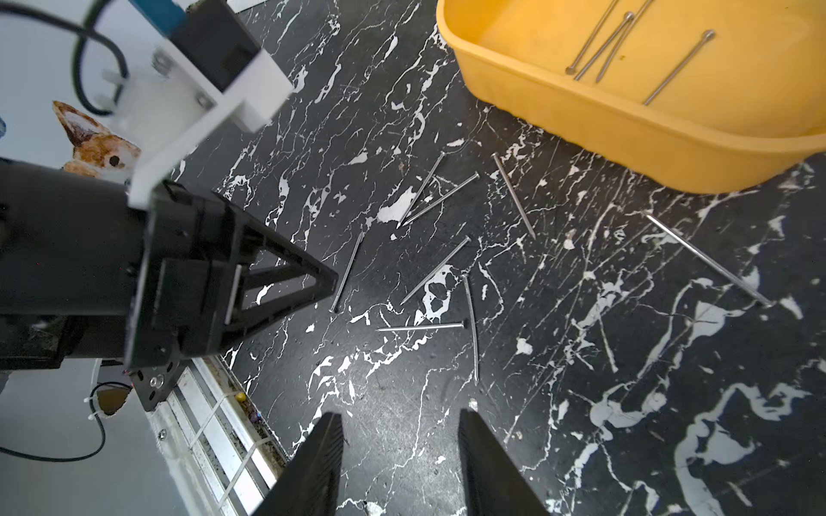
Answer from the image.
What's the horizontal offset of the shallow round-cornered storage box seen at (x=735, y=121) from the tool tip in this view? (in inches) right by 8.2 inches
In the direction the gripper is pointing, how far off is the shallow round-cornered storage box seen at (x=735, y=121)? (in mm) 138 millimeters
